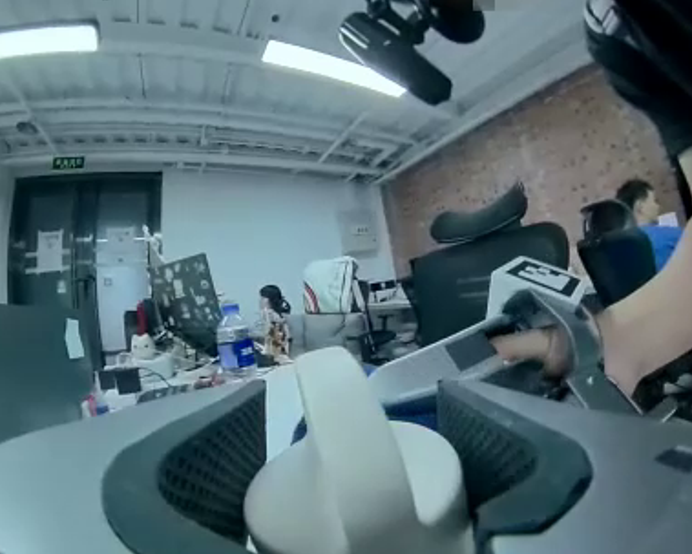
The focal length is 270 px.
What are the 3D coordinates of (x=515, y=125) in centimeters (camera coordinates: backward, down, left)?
(-216.8, -143.1, -164.9)

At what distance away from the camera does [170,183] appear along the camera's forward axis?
8.903 feet

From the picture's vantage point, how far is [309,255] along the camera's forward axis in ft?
11.405

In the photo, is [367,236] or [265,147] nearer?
[265,147]

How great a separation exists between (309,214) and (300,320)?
2028 millimetres

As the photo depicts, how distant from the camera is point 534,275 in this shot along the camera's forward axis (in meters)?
0.177

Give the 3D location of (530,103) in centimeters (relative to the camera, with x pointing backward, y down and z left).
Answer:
(-199.5, -159.1, -174.4)

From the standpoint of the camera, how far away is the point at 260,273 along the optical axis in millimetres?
3147

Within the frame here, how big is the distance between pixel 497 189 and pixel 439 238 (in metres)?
2.117

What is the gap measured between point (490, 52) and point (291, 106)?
191.6 cm

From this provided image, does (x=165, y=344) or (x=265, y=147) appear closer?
(x=165, y=344)

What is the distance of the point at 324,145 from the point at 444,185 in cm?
153.9

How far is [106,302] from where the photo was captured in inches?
94.89

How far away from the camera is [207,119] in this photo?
6.751 ft

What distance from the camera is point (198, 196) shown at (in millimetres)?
2854

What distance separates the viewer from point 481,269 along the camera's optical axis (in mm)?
762

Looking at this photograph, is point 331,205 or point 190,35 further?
point 331,205
